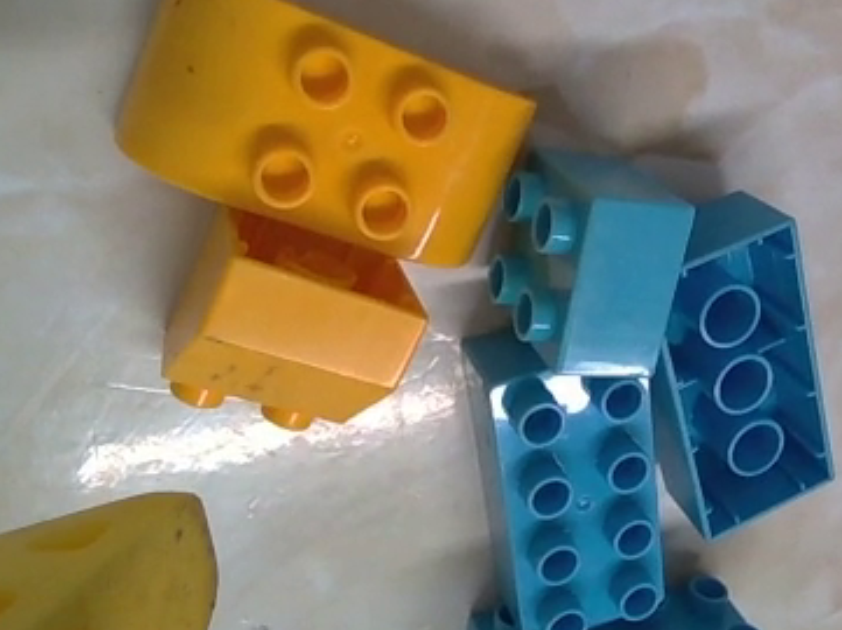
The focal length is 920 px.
### If the image is given a quarter turn clockwise, would the yellow lego located at [269, 108] end up above or below the blue brick located at [740, 411]?
[1] below [2] above
2

### In Hebrew reading order, which of the blue brick located at [740, 411] or the yellow lego located at [269, 108] would be read last?
[1] the blue brick [2] the yellow lego
2

### If the image were displayed upside down on a monitor, which of the blue brick located at [740, 411] or the yellow lego located at [269, 108] would a viewer see further up the screen?
[1] the blue brick [2] the yellow lego
1

